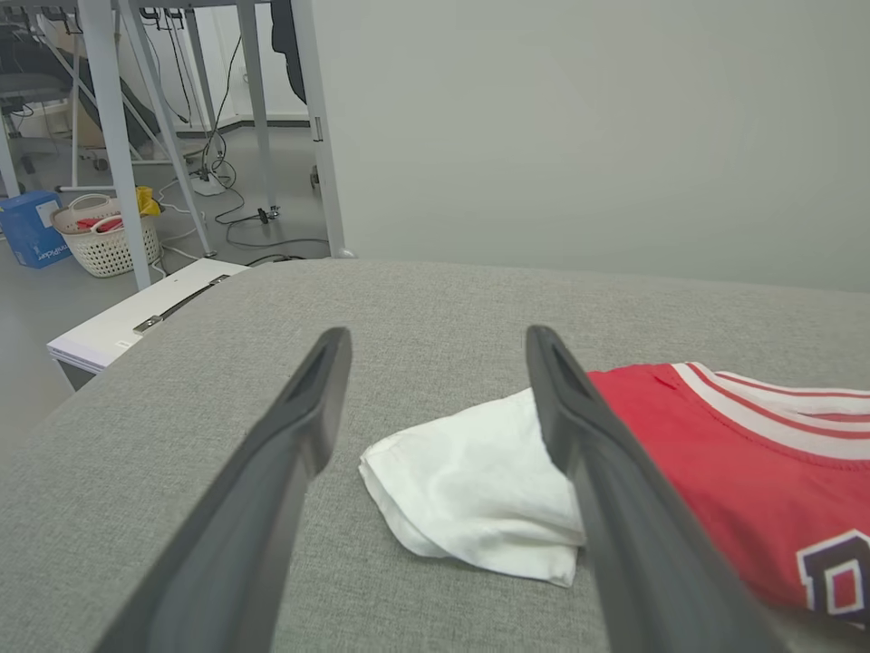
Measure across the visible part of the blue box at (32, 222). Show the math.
Real span ~ 21.4 cm
Edges: (23, 194), (46, 265)
Span in the image = sqrt((46 - 23)**2 + (265 - 194)**2) = 75 px
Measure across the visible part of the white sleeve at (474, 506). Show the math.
Real span ~ 8.0 cm
Edges: (445, 418), (496, 571)
Span in the image = sqrt((496 - 445)**2 + (571 - 418)**2) = 161 px
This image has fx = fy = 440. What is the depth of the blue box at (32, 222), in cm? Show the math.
Distance from the camera = focal length * real span / span in the image = 440 * 21.4 / 75 = 125.5 cm
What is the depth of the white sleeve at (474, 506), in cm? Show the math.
Distance from the camera = focal length * real span / span in the image = 440 * 8.0 / 161 = 21.9 cm
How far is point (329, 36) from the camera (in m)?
0.572
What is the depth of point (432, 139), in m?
0.609
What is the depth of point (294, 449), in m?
0.073
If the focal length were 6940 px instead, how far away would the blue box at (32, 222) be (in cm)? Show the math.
Distance from the camera = focal length * real span / span in the image = 6940 * 21.4 / 75 = 1980.2 cm
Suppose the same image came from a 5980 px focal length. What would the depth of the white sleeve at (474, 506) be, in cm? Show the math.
Distance from the camera = focal length * real span / span in the image = 5980 * 8.0 / 161 = 297.1 cm
